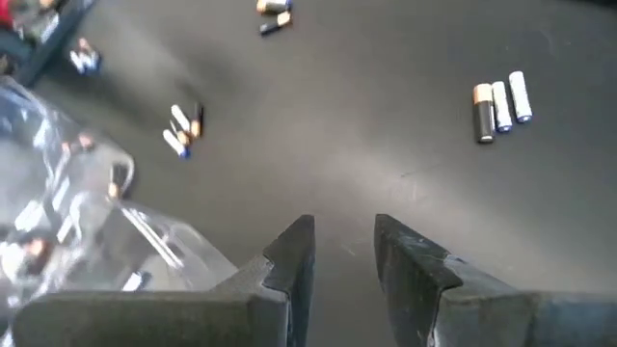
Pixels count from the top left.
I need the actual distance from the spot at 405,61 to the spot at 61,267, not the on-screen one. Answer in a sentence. From the spot at 405,61 to the spot at 61,267 it is 478 mm.
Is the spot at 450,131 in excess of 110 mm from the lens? Yes
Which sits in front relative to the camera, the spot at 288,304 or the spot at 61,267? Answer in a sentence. Between the spot at 288,304 and the spot at 61,267, the lens is nearest to the spot at 288,304.
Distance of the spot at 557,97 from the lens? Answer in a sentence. Measured from the camera, the spot at 557,97 is 253 mm away.
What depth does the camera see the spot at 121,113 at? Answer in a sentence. Judging by eye, the spot at 121,113 is 442 mm from the camera.
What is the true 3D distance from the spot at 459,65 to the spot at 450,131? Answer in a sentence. The spot at 459,65 and the spot at 450,131 are 67 mm apart.
